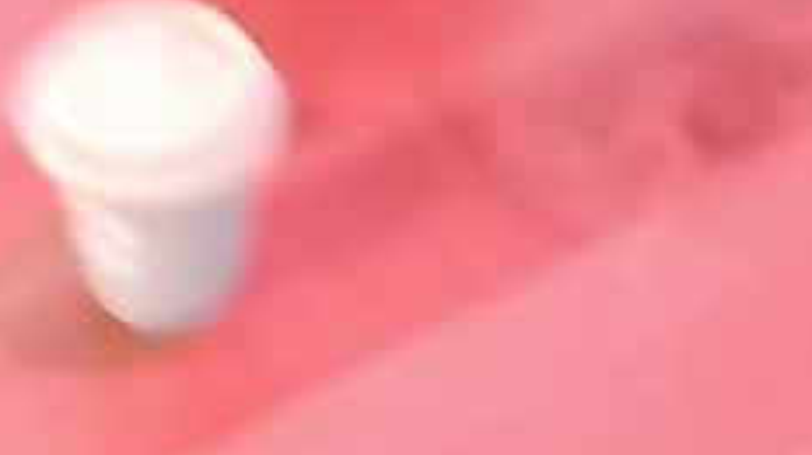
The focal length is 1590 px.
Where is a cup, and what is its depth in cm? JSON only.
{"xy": [152, 106], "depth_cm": 21.8}
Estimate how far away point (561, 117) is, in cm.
27.6
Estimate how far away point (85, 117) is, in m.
0.22
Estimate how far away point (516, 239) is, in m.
0.26
